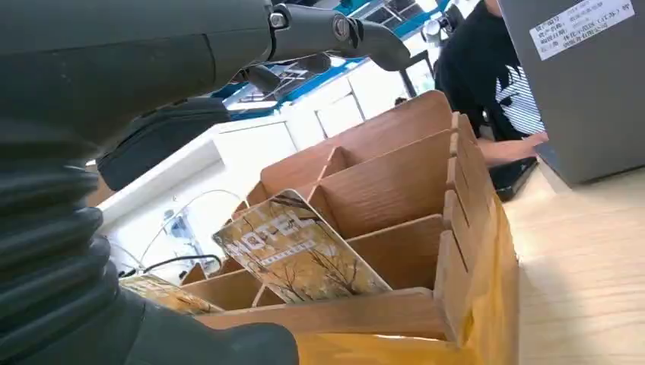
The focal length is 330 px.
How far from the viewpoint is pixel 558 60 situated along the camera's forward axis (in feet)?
0.941

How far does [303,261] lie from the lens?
0.131 metres

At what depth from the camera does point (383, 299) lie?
0.399ft

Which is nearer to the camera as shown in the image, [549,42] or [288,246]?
[288,246]

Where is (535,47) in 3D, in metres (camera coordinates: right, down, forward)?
(0.182, -0.126, 0.289)

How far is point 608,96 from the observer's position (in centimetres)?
28.5

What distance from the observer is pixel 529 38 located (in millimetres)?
287

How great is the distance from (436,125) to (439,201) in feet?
0.194

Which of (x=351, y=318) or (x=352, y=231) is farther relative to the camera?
(x=352, y=231)

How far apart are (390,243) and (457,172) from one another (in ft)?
0.159

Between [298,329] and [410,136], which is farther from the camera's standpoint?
[410,136]

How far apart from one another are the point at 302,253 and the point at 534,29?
0.964 feet

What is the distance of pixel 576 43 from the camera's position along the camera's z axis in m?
0.277

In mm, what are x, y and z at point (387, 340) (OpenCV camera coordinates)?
(22, 59, 126)

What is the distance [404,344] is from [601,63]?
304mm

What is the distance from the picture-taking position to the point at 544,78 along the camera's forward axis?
0.971ft

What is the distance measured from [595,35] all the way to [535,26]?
0.045 metres

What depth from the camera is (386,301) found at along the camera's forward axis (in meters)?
0.122

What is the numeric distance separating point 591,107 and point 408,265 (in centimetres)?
26.3

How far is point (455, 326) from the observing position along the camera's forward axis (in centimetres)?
11.4

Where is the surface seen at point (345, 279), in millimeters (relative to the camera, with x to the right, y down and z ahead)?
(6, 36, 130)
